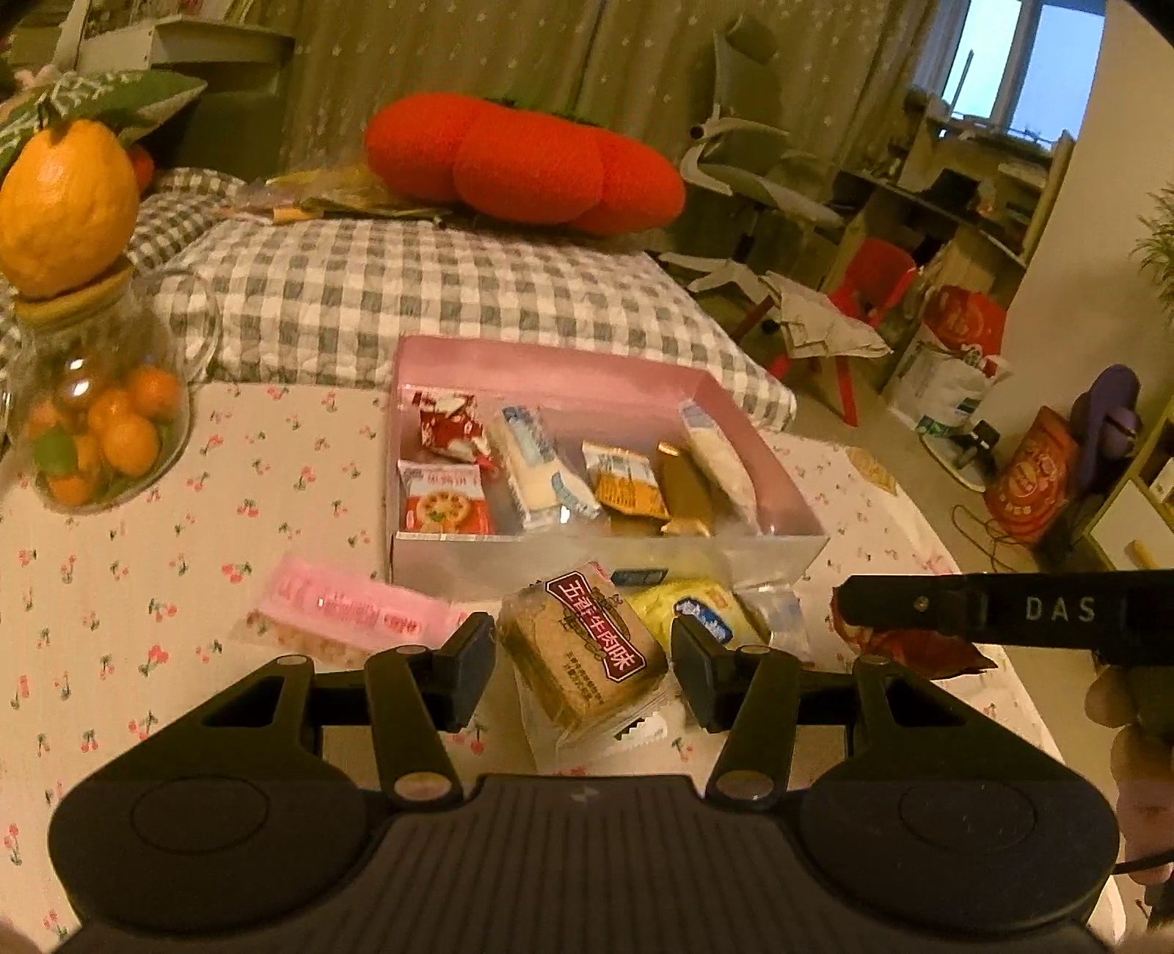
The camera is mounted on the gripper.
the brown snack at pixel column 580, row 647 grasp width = 1.4 in
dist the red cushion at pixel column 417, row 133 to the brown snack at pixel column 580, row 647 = 19.6 in
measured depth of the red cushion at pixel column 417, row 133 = 16.4 in
